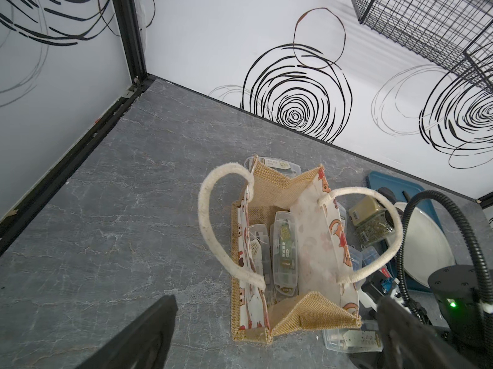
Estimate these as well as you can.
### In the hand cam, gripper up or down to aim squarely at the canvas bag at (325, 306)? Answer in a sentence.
In my own camera frame, to point at the canvas bag I have to go down.

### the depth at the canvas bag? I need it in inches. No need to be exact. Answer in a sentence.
The canvas bag appears at a camera distance of 10 inches.

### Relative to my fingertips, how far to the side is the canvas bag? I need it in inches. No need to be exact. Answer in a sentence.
I need to move sideways to line up with the canvas bag, and the move is 2 inches to the right.

